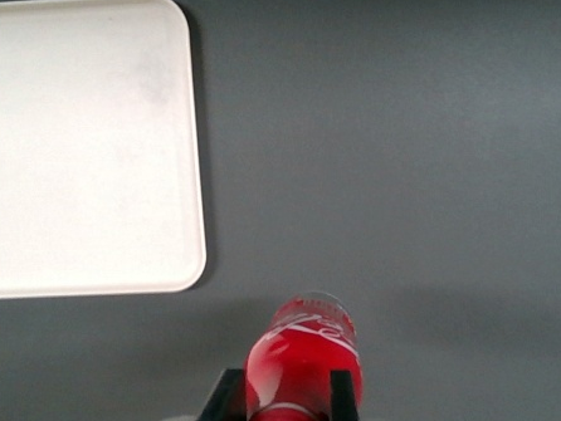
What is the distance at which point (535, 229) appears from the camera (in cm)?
43.2

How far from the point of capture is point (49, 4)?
0.450 m

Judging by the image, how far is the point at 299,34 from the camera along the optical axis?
435 mm

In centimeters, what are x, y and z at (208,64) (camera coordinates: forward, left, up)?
(44.4, 6.4, 13.0)

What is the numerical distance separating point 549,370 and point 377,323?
0.172 meters

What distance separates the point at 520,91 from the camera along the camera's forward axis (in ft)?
1.387

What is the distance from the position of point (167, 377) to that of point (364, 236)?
0.236 metres

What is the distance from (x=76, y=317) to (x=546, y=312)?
0.451 m

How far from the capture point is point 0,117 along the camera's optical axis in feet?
1.526

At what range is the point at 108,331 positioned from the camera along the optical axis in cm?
47.6

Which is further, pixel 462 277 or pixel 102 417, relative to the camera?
pixel 102 417

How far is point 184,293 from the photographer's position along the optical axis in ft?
1.528

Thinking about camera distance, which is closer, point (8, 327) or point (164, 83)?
point (164, 83)

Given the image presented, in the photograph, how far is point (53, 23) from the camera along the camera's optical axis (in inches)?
17.79

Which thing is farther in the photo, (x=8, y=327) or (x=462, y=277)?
(x=8, y=327)

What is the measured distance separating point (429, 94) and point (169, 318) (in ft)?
1.050

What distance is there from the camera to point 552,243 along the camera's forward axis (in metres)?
0.432

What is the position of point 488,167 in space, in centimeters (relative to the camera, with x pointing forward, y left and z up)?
(43.1, -18.9, 3.9)

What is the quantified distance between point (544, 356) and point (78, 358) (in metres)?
0.452

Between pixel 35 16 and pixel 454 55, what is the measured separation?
376 millimetres

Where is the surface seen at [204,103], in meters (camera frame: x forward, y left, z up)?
(0.448, 0.068, 0.096)
